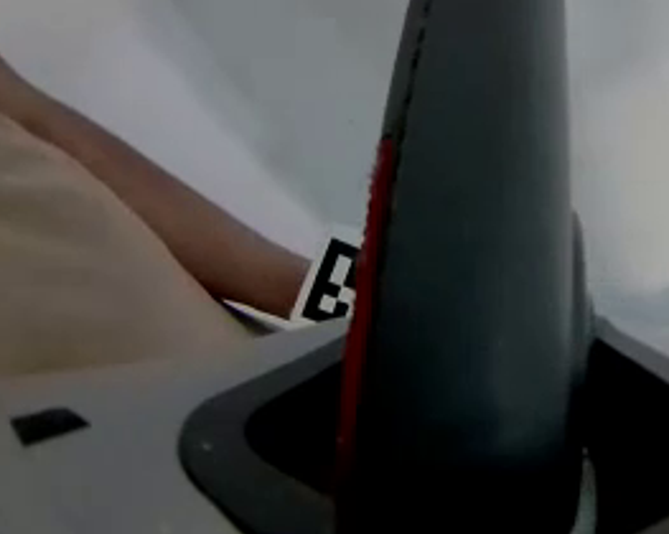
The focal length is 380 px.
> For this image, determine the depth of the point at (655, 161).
35.6 centimetres
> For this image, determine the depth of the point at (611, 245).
51.0 centimetres
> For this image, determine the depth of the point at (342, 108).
49.0 centimetres
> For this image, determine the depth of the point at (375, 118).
48.2 centimetres
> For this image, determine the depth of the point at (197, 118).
60.9 centimetres
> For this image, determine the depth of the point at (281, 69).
47.3 centimetres
